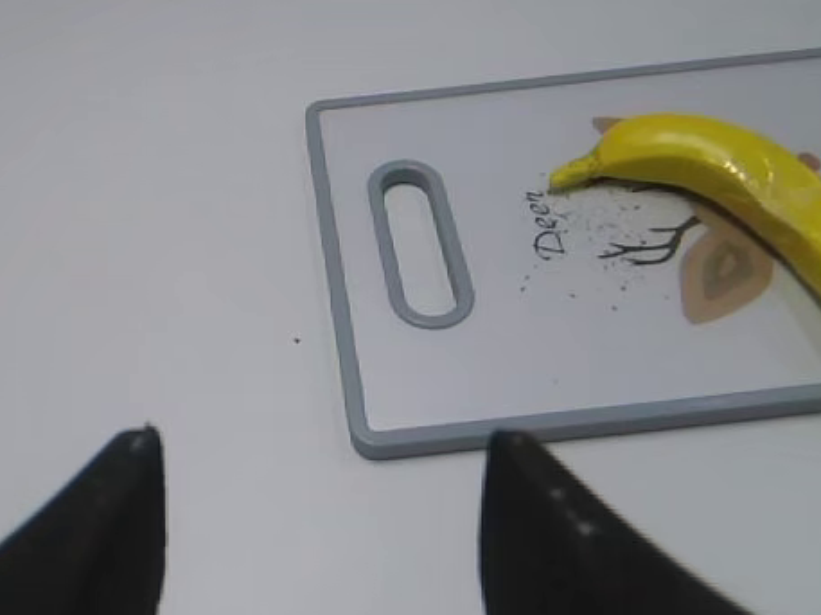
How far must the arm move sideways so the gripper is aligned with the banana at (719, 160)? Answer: Looks like 19.4cm right.
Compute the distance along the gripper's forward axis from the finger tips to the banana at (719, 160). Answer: Approximately 31.6cm.
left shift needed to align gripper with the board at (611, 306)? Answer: no
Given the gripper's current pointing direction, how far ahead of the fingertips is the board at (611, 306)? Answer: 27.6cm more.
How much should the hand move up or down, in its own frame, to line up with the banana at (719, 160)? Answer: Shift 3.1cm down.
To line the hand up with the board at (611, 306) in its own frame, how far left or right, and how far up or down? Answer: It's 13.7cm right and 9.0cm down.
